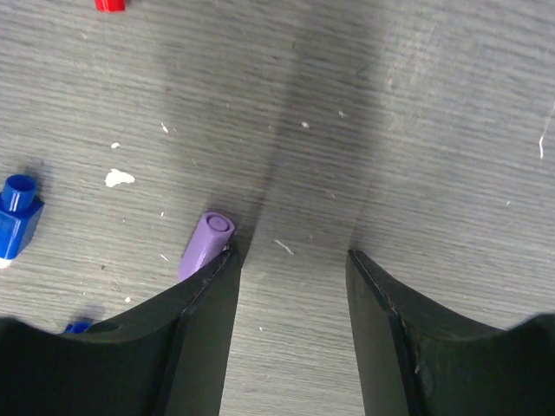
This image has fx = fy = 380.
- Please report the distance between the lens and the spot at pixel [429, 304]. (in millimeters) Reply in plain English.
- From the look of it, the spot at pixel [429, 304] is 88mm from the camera.
- Give me the depth of the spot at pixel [412, 393]. (in millimeters) Reply in plain English.
- The range from the camera to the spot at pixel [412, 393] is 63mm.
- Tell me the distance between the camera and the spot at pixel [322, 344]. (in millimeters) Reply in plain English.
- From where the picture was taken, the spot at pixel [322, 344] is about 180mm away.
